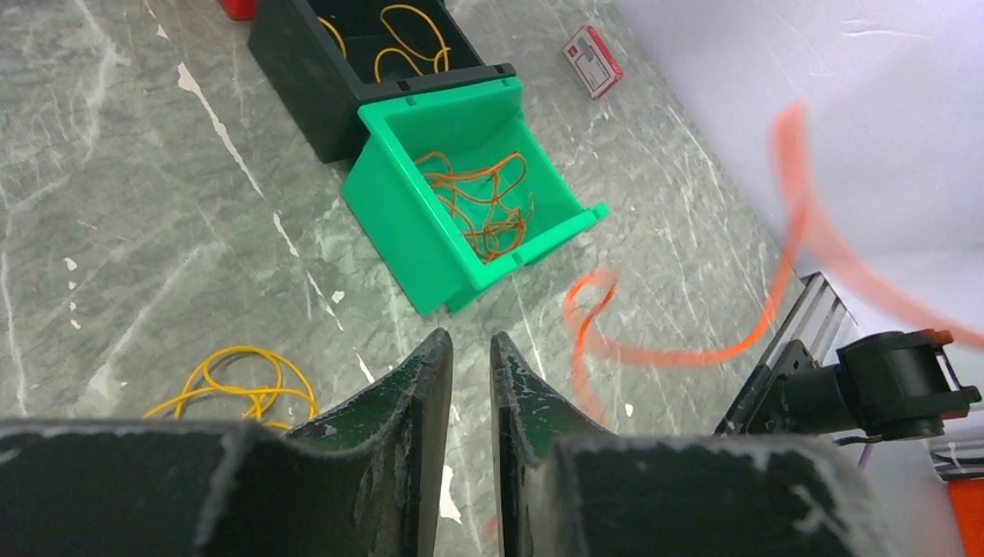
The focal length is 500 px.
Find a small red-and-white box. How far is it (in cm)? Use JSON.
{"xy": [585, 49], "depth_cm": 55.5}
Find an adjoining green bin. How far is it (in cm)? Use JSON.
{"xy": [462, 122], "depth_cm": 35.0}
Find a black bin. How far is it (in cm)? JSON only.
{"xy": [323, 81], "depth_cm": 28.9}
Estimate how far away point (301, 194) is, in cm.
31.9
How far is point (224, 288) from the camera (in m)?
0.271
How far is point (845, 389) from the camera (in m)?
0.459
